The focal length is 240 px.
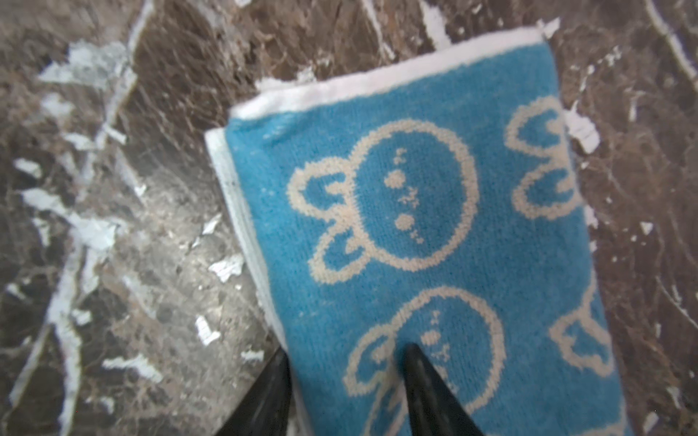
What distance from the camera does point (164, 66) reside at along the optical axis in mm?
88

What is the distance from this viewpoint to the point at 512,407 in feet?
0.297

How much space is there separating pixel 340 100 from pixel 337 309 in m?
0.068

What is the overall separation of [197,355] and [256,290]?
31mm

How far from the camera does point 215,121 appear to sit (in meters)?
0.091

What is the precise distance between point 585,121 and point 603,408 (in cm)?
11.4

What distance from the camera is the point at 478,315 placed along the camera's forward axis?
8.9cm

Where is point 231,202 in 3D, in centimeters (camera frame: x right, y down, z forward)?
(-4.3, -0.6, 9.1)

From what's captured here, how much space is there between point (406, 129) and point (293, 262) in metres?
0.059

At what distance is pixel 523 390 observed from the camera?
9.1 centimetres

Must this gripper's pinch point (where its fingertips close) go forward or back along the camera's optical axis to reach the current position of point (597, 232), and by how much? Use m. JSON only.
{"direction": "forward", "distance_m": 0.024}

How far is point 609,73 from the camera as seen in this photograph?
4.59 inches

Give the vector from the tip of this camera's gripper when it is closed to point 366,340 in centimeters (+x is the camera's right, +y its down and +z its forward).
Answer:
(0.8, -1.0, -0.8)

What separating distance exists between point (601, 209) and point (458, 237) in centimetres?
8.9

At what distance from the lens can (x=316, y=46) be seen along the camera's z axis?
0.313 feet

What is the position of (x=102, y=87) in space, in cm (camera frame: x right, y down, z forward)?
(-8.5, -4.3, 8.5)

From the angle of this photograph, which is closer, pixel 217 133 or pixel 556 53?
pixel 217 133

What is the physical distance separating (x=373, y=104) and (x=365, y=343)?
3.12 inches

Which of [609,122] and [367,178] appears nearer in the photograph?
[367,178]

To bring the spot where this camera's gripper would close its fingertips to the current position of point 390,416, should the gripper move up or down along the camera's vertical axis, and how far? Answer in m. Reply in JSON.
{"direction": "down", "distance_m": 0.018}

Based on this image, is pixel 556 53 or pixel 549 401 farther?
pixel 556 53

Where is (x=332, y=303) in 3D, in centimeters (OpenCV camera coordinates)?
(-0.5, 2.7, 8.3)

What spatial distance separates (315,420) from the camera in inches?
3.38

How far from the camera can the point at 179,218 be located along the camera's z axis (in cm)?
9.0

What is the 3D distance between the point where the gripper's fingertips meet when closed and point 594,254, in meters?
0.129
